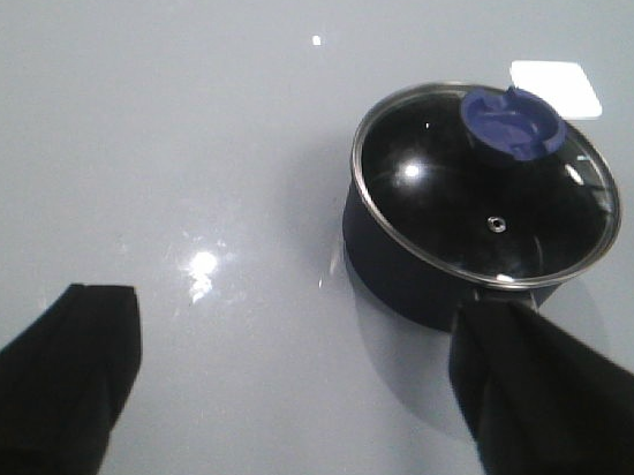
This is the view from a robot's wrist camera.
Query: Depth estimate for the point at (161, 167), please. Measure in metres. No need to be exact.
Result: 0.45 metres
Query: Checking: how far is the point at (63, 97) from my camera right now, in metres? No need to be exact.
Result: 0.48 metres
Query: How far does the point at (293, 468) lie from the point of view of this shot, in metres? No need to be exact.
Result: 0.34 metres
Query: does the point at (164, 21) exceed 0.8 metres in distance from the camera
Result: Nope
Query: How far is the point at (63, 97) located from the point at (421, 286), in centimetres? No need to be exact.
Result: 35 centimetres
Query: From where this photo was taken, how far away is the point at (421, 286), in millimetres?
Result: 357 millimetres
